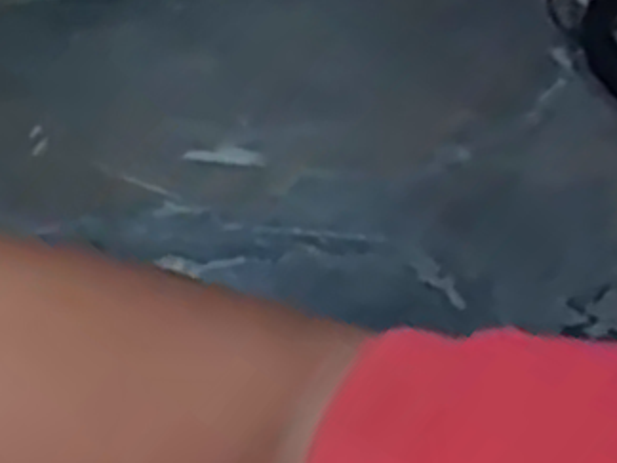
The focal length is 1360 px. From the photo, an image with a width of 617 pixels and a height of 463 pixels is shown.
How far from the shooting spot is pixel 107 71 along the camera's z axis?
5.374ft

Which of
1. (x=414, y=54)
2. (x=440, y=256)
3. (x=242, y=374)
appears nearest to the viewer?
(x=242, y=374)

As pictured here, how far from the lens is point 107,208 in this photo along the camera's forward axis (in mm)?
1531

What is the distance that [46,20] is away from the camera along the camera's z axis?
5.498 feet

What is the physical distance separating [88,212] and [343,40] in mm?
386

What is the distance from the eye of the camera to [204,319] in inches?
15.10

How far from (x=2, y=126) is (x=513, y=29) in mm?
638

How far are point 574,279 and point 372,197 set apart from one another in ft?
0.800

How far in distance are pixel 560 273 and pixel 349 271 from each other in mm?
243

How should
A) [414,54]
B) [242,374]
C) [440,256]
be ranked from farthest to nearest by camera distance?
1. [414,54]
2. [440,256]
3. [242,374]

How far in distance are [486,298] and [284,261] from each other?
22.3cm

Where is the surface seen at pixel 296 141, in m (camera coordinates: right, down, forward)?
(-0.014, -0.104, 1.591)

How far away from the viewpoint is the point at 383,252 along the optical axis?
4.923 feet

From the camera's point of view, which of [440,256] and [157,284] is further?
[440,256]

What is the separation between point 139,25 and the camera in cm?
169.6

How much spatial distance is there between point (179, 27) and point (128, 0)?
0.324 feet

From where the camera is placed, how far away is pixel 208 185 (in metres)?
1.561

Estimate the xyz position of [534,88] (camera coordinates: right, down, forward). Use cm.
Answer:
(26.9, -17.0, 163.4)

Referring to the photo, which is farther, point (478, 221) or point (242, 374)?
point (478, 221)

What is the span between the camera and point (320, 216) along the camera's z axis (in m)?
1.523

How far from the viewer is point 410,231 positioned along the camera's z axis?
1.526 meters

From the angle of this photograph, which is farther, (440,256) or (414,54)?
(414,54)

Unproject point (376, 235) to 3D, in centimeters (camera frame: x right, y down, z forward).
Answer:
(7.5, 0.4, 151.5)
